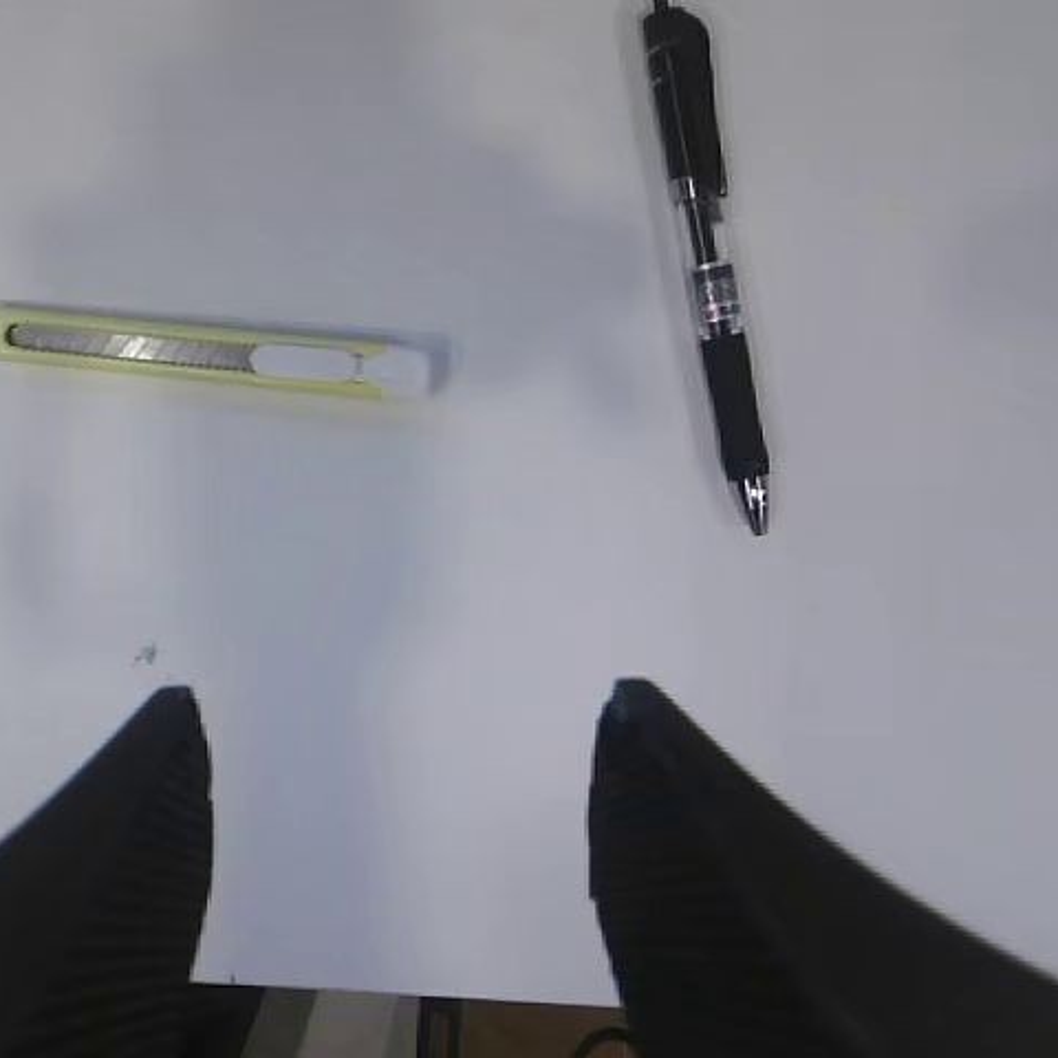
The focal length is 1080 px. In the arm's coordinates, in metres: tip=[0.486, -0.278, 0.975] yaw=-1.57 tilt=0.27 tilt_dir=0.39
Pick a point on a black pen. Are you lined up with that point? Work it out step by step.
Black pen: at (675, 38)
Spot straight below the gripper: (449, 467)
Gap right in the image ≈ 0.056 m
Gap up in the image ≈ 0.111 m
Image right, in the arm's axes = (cos(yaw), sin(yaw)) = (cos(-1.57), sin(-1.57)) = (0.001, -1.000)
Image up, in the arm's axes = (-sin(yaw), cos(yaw)) = (1.000, 0.001)
Move = gap right · image right + gap up · image up = 0.056 · (0.001, -1.000) + 0.111 · (1.000, 0.001) = (0.111, -0.056) m
Goal = tip + move = (0.486, -0.278) + (0.111, -0.056) = (0.597, -0.334) m
Length of the move = √(0.111² + (-0.056)²) = 0.124 m
Lined up (within 0.02 m)? 0.124 ≥ 0.02, so no
